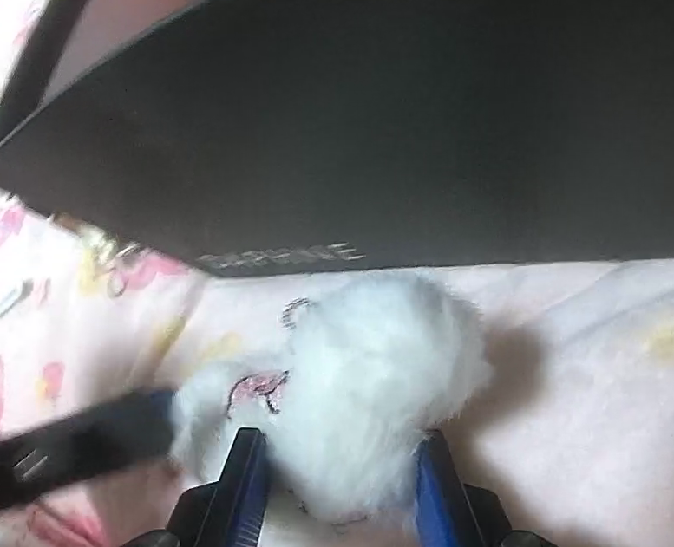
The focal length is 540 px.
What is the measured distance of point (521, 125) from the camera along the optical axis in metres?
0.093

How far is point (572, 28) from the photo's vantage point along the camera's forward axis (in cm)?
6.9

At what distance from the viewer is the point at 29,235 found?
0.343 m

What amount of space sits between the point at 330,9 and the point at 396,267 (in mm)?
100

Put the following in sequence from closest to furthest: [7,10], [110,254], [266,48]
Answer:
[266,48], [110,254], [7,10]

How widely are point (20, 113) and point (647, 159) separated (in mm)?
190

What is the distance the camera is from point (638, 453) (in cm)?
9.9

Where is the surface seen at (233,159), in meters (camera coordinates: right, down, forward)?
(-0.025, -0.027, 0.125)

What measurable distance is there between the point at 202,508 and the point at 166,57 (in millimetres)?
86

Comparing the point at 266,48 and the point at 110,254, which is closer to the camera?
the point at 266,48

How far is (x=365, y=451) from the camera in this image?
0.379ft

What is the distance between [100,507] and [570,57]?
0.830ft

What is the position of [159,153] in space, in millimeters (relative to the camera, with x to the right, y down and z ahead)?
(-45, -31, 128)

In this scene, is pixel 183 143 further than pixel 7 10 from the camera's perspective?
No

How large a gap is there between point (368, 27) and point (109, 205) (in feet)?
0.379

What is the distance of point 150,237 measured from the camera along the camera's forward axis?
183 mm

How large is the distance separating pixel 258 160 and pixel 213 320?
10.0 centimetres

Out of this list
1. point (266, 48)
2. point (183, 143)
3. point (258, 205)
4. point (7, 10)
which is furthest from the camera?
point (7, 10)

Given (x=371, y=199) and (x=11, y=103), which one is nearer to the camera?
(x=371, y=199)

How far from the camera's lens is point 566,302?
0.129 metres

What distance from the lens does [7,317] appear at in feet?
1.102

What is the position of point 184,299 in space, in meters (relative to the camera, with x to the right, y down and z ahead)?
(-0.066, 0.011, 0.224)

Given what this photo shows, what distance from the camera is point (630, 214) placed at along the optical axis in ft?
0.356
